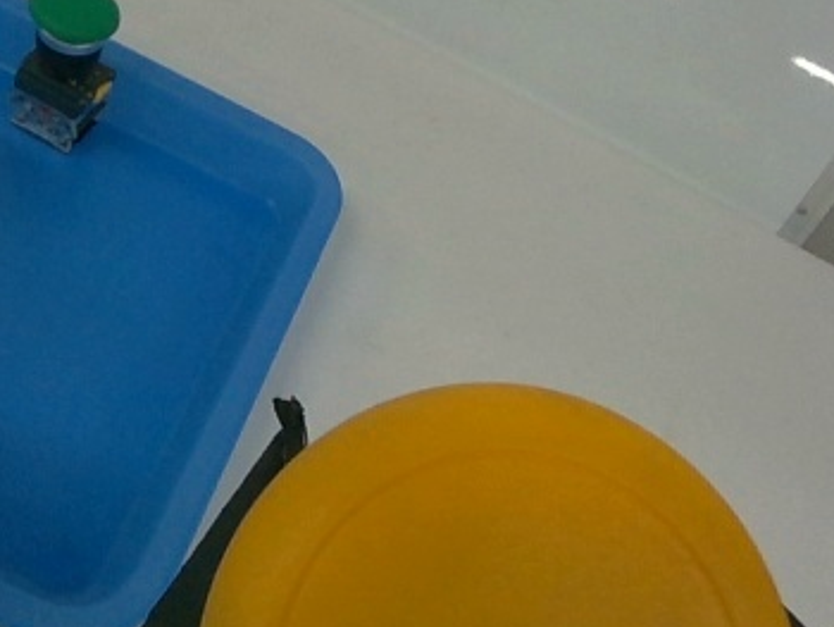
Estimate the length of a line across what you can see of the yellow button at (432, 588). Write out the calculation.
True size ≈ 3.9 cm
Edge pixels: (210, 588), (778, 588)
Apparent size = 778 - 210 = 568 px
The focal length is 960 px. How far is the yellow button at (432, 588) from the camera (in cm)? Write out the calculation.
Distance from the camera = focal length * true size / apparent size = 960 * 3.9 / 568 = 6.6 cm
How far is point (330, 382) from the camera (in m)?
0.427
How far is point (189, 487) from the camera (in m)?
0.341
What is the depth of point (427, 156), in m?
0.546
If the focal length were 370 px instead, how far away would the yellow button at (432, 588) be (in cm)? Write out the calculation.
Distance from the camera = focal length * true size / apparent size = 370 * 3.9 / 568 = 2.5 cm
